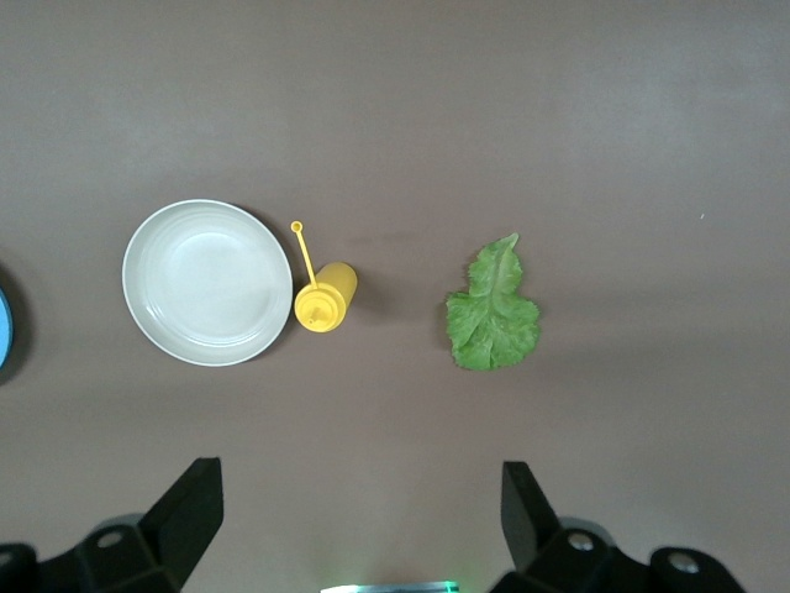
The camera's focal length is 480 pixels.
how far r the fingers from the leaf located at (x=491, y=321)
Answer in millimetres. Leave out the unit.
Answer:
432
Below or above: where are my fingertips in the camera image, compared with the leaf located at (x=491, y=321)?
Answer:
below
